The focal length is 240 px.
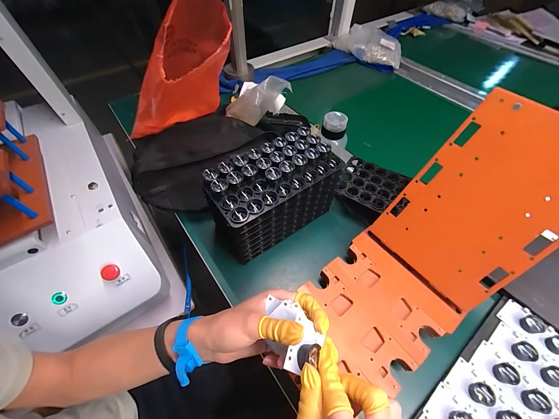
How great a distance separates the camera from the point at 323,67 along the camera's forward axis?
0.758m

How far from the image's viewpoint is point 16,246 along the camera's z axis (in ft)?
1.271

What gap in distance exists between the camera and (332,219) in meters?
0.439

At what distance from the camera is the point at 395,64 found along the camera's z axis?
2.472ft

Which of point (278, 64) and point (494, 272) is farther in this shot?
point (278, 64)

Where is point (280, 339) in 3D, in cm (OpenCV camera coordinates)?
(0.1, 11.9, 21.7)

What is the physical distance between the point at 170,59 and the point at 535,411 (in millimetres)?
805

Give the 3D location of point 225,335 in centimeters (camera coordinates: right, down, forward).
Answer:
(-5.5, 12.9, 24.2)

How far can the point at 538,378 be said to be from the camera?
29.8 centimetres

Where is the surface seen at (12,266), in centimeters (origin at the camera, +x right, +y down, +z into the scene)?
(-43.6, 9.3, 38.7)

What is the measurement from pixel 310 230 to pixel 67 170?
684 mm

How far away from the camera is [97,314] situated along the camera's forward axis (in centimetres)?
45.1

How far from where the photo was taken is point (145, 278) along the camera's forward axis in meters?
0.478

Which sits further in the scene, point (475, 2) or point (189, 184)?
point (475, 2)

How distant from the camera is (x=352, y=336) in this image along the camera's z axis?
0.302 m

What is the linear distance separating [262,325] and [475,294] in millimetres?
274

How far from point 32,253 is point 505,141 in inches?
27.99

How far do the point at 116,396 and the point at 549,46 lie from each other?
1633 mm

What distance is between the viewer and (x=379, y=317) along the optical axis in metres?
0.316

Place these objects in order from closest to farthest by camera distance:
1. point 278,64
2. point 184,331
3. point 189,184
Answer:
point 184,331 < point 189,184 < point 278,64

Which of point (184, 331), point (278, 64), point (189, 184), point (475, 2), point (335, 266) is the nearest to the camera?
point (184, 331)

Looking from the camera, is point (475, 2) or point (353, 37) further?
point (475, 2)

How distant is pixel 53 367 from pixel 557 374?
627 mm
